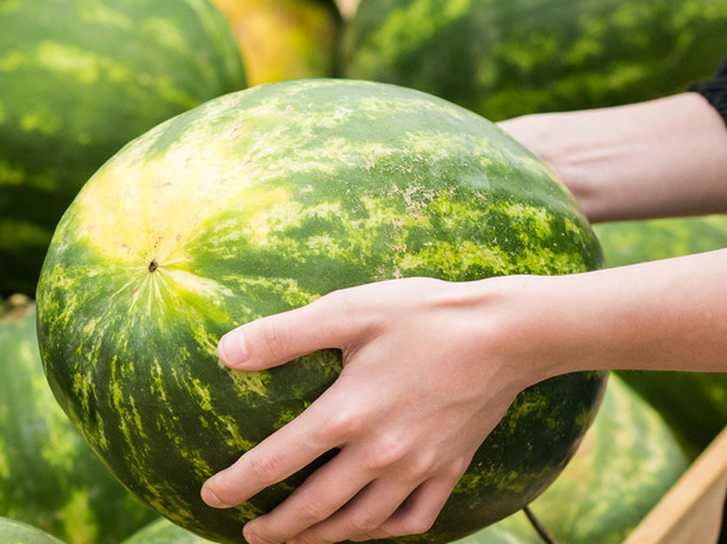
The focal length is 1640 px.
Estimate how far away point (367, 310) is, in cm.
74.1
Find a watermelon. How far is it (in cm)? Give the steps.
Pixel: (282, 252)
Endpoints: (42, 336), (586, 224)
Size in pixels = √((586 − 42)² + (336 − 224)²) = 555 px
Physical size ≈ 27.0 cm
Distance from the camera = focal length × physical size / size in pixels = 1640 × 27.0 / 555 = 79.8 cm
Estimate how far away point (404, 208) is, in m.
0.792
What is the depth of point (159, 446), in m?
0.793
